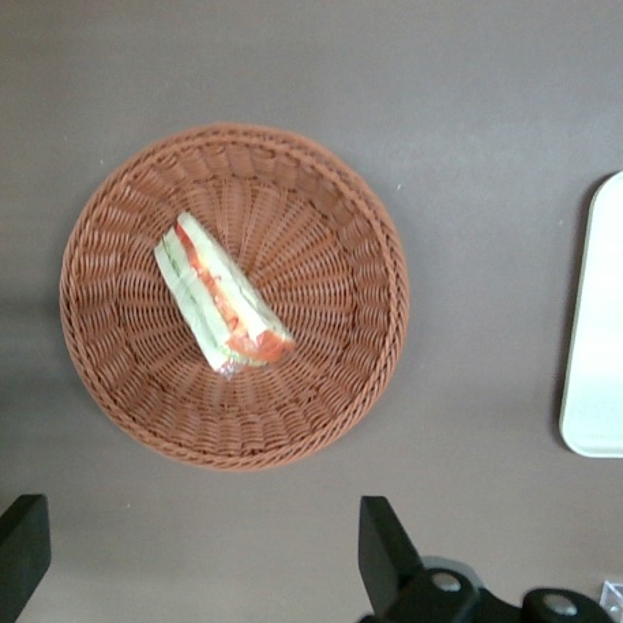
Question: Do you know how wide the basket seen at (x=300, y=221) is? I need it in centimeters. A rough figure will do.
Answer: Roughly 29 cm

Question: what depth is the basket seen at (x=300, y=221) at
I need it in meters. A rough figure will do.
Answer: Roughly 0.47 m

